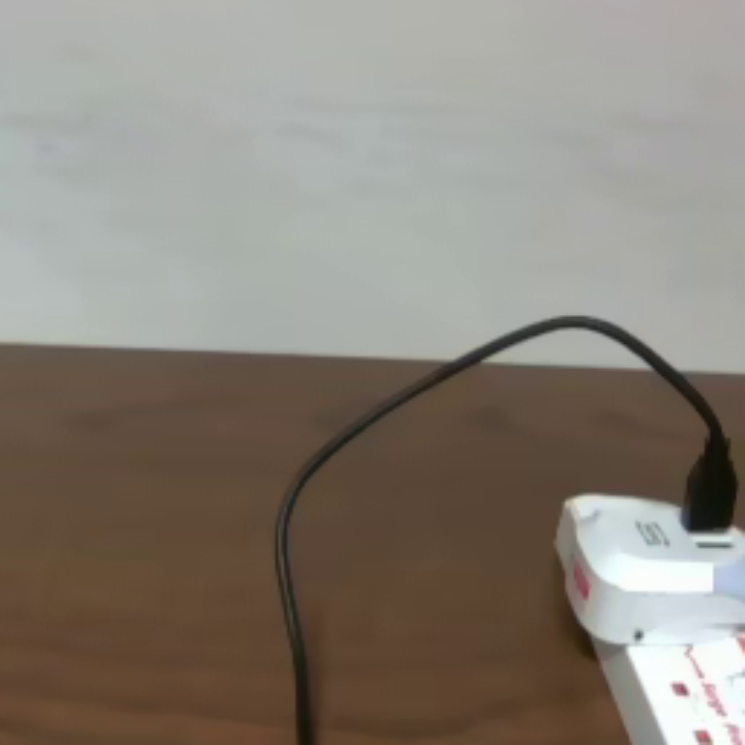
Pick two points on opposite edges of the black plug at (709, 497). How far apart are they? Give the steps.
Real span ~ 3.4 cm
Edge pixels: (704, 531), (720, 436)
Span in pixels = sqrt((720 - 704)**2 + (531 - 436)**2) = 96 px
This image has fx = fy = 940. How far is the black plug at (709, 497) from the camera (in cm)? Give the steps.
Depth = focal length * real span / span in pixels = 940 * 3.4 / 96 = 33.3 cm
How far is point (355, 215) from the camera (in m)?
0.57
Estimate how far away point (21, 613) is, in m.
0.38
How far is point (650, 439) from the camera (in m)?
0.52
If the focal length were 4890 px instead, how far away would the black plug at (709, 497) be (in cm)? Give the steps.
Depth = focal length * real span / span in pixels = 4890 * 3.4 / 96 = 173.2 cm
